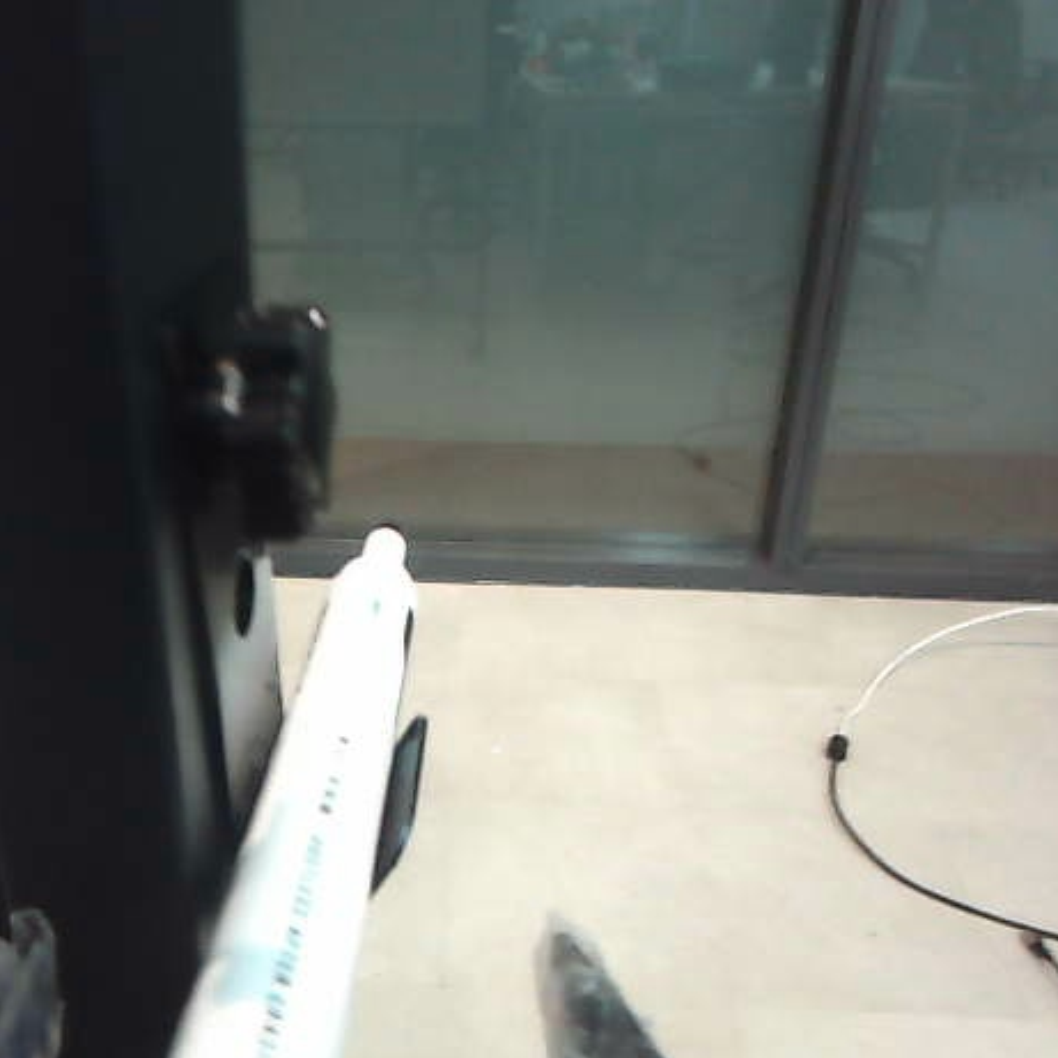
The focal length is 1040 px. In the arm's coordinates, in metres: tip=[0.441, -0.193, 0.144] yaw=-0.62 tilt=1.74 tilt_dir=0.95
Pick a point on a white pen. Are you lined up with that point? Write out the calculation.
White pen: at (331, 815)
Going straight down, the gripper lands at: (296, 988)
Error right in the image ≈ 0.002 m
Error up in the image ≈ 0.022 m
Image right, in the arm's axes = (cos(yaw), sin(yaw)) = (cos(-0.62), sin(-0.62)) = (0.814, -0.581)
Image up, in the arm's axes = (-sin(yaw), cos(yaw)) = (0.581, 0.814)
Move = error right × image right + error up × image up = 0.002 × (0.814, -0.581) + 0.022 × (0.581, 0.814) = (0.014, 0.017) m
New position = tip + move = (0.441, -0.193) + (0.014, 0.017) = (0.455, -0.176) m
Distance to move = √(0.014² + 0.017²) = 0.022 m
Lined up (within 0.02 m)? 0.022 ≥ 0.02, so no
